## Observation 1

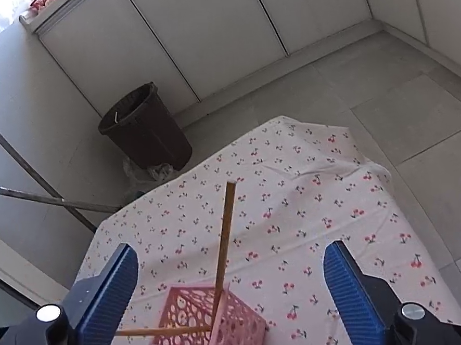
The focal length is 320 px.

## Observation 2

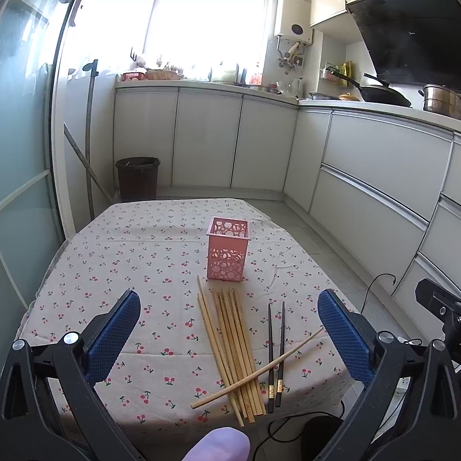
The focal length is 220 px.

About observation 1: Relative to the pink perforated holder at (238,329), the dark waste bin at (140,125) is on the left in the image.
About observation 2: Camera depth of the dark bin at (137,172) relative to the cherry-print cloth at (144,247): farther.
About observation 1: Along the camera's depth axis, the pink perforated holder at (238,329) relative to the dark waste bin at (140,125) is closer.
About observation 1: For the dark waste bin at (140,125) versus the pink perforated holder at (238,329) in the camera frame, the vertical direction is up.
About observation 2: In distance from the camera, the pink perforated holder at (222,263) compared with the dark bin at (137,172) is closer.
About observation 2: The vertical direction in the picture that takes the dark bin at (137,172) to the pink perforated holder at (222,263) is down.
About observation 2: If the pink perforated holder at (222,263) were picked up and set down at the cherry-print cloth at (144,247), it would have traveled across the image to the left.
